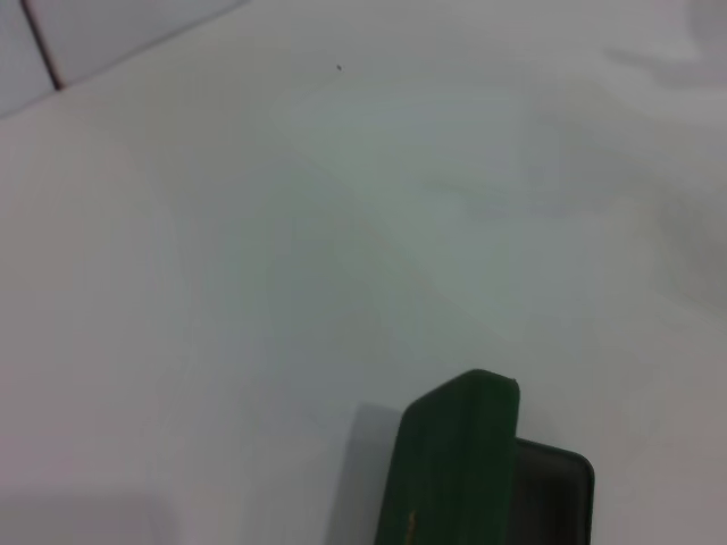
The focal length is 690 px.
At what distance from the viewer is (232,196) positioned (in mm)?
346

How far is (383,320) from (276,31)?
191 millimetres

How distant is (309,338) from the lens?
0.314m

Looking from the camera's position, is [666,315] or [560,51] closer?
[666,315]

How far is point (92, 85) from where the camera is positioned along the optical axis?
1.220 ft

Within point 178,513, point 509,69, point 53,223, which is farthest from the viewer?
point 509,69

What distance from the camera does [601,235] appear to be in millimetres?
356

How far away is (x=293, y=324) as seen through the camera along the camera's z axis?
31.7cm

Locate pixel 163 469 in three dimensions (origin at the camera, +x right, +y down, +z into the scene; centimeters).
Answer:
(-7.8, 7.8, 28.2)

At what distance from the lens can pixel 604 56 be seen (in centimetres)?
41.7

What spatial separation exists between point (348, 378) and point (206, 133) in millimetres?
153

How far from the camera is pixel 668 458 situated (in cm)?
30.3

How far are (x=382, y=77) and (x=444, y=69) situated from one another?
0.123 ft

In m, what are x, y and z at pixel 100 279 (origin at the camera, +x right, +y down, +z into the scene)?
(-0.117, 0.002, 0.318)

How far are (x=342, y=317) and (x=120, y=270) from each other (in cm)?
10.5

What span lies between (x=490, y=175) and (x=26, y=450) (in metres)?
0.253

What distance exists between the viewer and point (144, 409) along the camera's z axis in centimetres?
29.2

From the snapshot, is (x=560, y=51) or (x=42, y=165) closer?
(x=42, y=165)

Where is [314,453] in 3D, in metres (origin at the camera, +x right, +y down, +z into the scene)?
(-0.018, 0.075, 0.290)

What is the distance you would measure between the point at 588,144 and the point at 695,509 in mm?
193

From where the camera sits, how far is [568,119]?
39.0 cm

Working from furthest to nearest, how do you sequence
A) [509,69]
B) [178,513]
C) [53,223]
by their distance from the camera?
1. [509,69]
2. [53,223]
3. [178,513]
